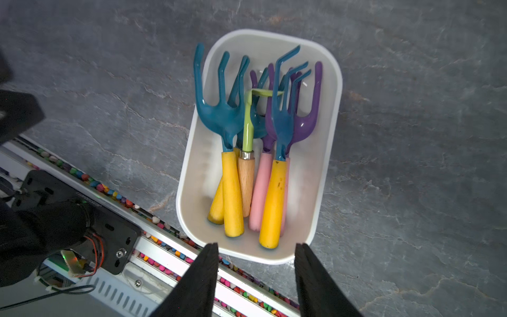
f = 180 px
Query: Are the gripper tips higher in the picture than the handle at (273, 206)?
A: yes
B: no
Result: B: no
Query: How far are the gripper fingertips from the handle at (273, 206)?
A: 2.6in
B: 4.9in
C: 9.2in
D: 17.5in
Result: B: 4.9in
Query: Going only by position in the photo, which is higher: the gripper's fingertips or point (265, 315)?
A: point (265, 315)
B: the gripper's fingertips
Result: B: the gripper's fingertips
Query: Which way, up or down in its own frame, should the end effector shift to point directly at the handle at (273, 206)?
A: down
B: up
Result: A: down
